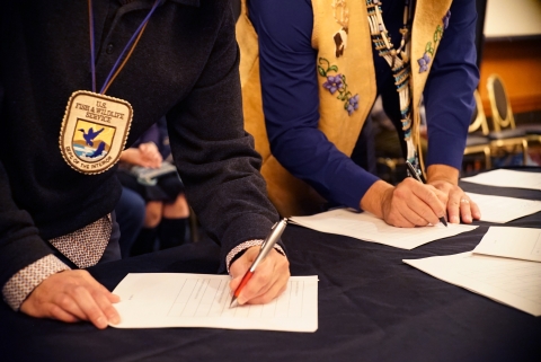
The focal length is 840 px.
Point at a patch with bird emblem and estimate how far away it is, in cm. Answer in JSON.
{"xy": [94, 131], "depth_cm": 118.7}
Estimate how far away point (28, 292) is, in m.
1.050
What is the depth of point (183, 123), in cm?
134.2
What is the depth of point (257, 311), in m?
1.064
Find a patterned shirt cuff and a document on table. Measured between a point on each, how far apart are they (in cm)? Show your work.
Patterned shirt cuff: at (246, 247), depth ≈ 117.8 cm
Document on table: at (211, 305), depth ≈ 108.3 cm
Gap in the image plane ≈ 7.9 cm
Depth gap = 117.8 − 108.3 = 9.5 cm
Total distance = √(gap in the image plane² + depth gap²) = √(7.9² + 9.5²) = 12.4 cm
